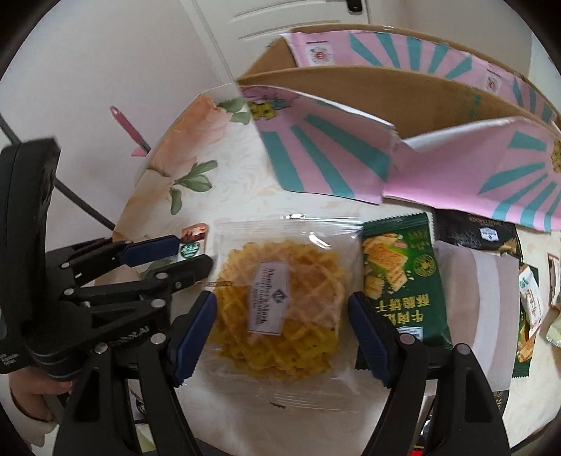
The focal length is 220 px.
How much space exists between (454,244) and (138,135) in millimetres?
569

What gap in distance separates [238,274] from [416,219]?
124 mm

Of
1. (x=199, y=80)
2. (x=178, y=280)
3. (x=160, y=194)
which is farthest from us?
(x=199, y=80)

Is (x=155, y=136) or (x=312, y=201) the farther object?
(x=155, y=136)

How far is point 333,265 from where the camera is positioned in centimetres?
12.1

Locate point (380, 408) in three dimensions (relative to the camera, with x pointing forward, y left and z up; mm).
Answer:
(89, -60, -102)

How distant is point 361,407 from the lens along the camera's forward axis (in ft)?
0.30

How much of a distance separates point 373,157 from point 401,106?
4.1 cm

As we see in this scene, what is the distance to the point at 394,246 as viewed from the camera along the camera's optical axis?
0.406ft

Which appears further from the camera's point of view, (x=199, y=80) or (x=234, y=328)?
(x=199, y=80)

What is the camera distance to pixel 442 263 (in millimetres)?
102

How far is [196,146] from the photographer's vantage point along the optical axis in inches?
10.11

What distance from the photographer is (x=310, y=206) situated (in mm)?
166

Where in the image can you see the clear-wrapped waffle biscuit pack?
(281, 298)

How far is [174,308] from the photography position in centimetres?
15.6

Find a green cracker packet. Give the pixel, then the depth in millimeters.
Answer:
[400,277], 110 millimeters

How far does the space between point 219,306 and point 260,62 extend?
0.528ft

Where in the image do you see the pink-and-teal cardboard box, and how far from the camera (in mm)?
[351,147], 114 mm

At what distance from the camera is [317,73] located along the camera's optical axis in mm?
77

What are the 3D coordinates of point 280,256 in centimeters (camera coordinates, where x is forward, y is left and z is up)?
(12.9, 0.0, -1.0)
